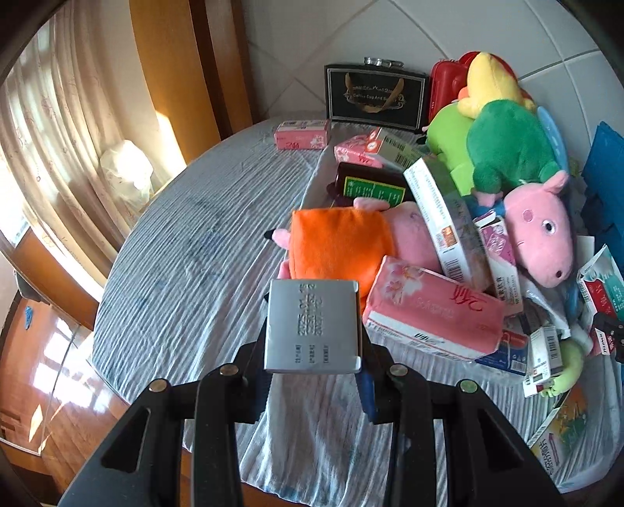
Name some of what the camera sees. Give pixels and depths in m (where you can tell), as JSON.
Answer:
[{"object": "orange-dressed pig plush", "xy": [343, 242], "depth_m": 0.215}, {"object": "green plush", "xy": [507, 148]}, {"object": "black gift box", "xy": [376, 96], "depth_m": 0.497}, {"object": "small silver box", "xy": [312, 326], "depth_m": 0.089}, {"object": "red case", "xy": [447, 88], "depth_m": 0.380}, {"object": "pink pig plush", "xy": [540, 234]}]

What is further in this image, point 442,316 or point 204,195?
point 204,195

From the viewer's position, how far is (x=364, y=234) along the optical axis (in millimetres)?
217

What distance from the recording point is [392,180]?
300 mm

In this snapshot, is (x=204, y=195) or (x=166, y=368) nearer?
(x=166, y=368)

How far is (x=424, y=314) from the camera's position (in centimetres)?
15.6

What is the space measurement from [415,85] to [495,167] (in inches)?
16.36

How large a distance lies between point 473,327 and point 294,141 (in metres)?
0.485

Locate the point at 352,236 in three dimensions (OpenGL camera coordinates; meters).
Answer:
(0.039, 0.023, -0.216)

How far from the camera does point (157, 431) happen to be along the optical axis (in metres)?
0.044

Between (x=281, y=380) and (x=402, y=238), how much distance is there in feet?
0.588

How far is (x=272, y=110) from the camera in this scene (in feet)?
2.358

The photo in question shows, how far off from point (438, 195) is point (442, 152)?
0.622 feet

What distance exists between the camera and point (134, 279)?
1.005 ft

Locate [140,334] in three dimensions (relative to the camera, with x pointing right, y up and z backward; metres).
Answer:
(-0.223, -0.095, -0.248)

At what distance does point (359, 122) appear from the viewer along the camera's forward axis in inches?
22.86

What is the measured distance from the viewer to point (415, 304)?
160 millimetres
